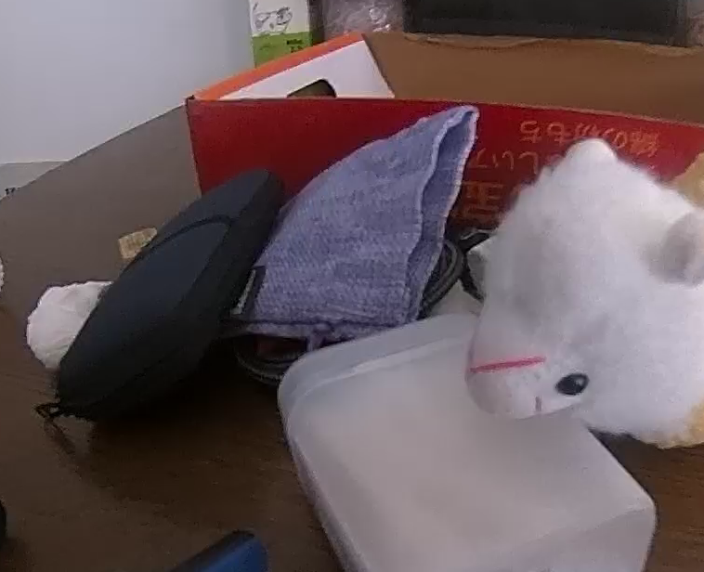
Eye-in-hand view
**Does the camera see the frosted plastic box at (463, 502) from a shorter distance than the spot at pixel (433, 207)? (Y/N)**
Y

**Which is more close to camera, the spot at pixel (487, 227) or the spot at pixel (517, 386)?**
The spot at pixel (517, 386)

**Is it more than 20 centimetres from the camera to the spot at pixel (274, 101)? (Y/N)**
Y

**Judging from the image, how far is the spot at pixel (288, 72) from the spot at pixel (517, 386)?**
35.3 centimetres

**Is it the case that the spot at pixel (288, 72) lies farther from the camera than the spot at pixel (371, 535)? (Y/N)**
Y

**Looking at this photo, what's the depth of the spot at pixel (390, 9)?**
71.8 centimetres

